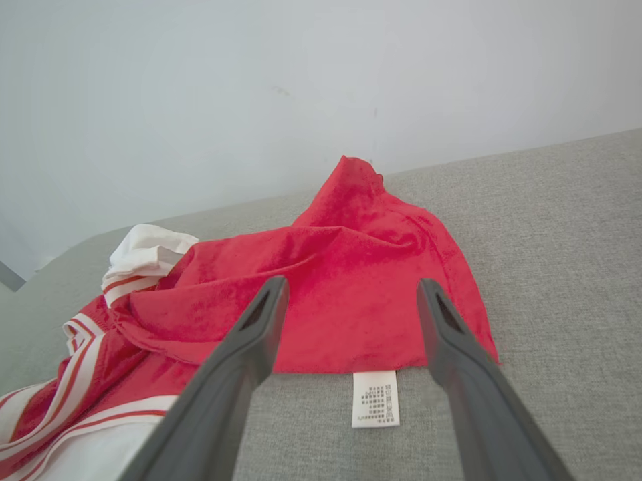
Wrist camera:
Which of the spot at column 475, row 55 or the spot at column 52, row 214 is the shorter distance from the camera?
The spot at column 475, row 55.

Report the depth value at the spot at column 408, row 186.
About 349 millimeters.

Find the distance between the spot at column 166, row 120 and the camera.
About 719 millimeters.

The spot at column 378, row 196 vs the spot at column 566, row 245: is the first one farther from the camera? True or false?
True.

Estimate how far from the lens the spot at column 150, row 198 is.
About 870 millimeters.

Using depth, how far is the spot at column 150, row 198 from the spot at column 475, row 55?
About 773 millimeters.

